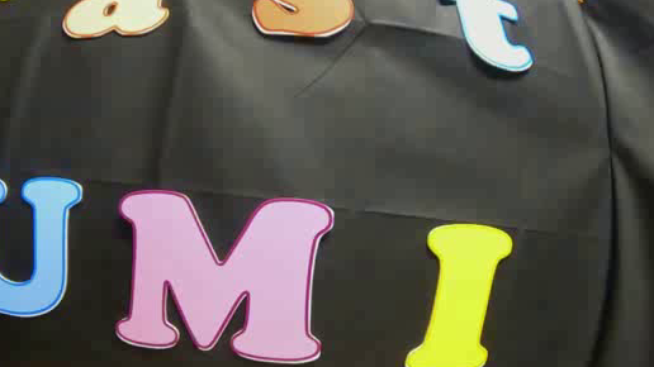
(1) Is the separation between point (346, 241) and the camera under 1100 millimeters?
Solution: yes
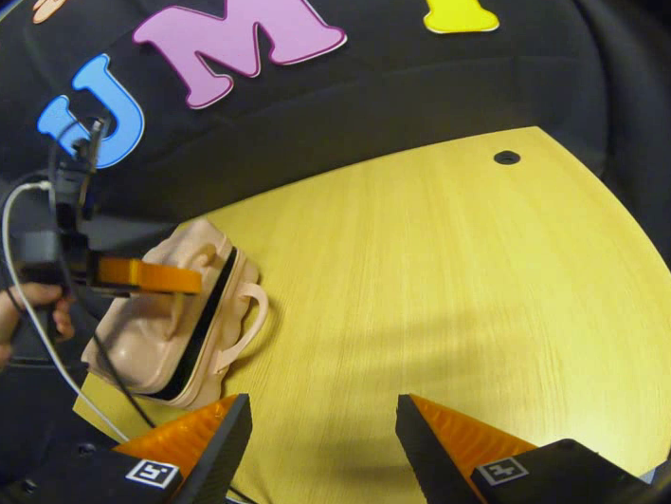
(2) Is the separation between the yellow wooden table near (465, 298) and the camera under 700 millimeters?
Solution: yes
